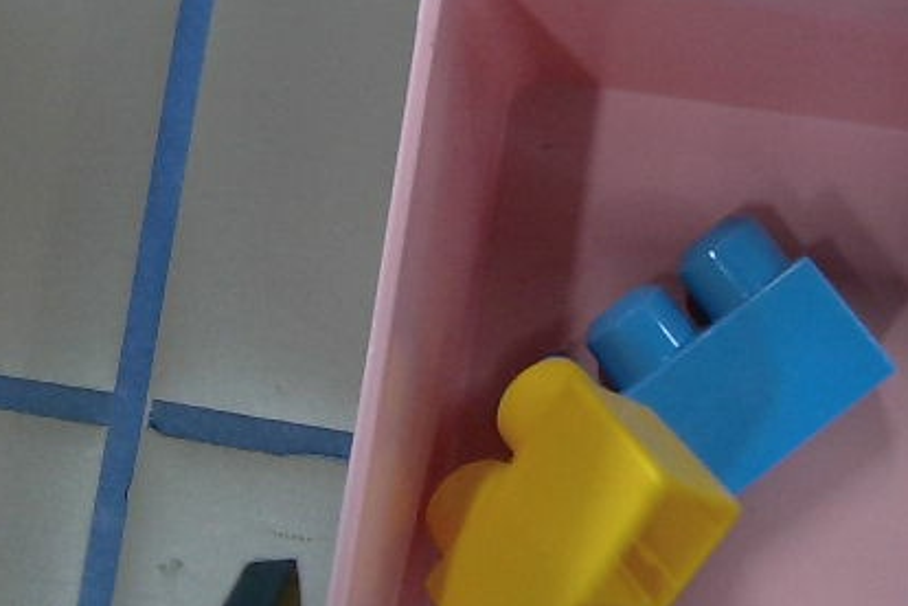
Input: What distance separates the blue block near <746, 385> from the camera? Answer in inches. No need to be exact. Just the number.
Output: 10
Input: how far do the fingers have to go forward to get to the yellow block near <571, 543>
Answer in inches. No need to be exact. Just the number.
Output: 2
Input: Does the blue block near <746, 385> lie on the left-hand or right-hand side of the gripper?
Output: right
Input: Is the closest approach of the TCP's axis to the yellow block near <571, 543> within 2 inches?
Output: yes
